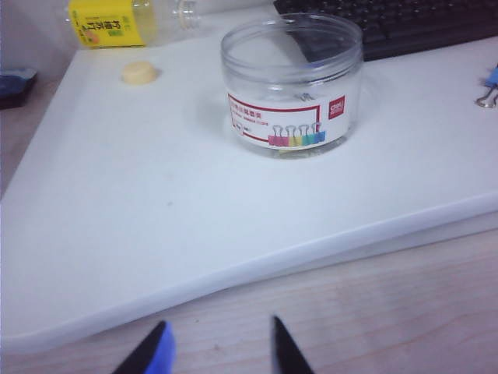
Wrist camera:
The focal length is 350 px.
| gripper lateral delta to the white board @ (156, 226) | 5 centimeters to the left |
| the white board @ (156, 226) z distance from camera | 22 centimeters |
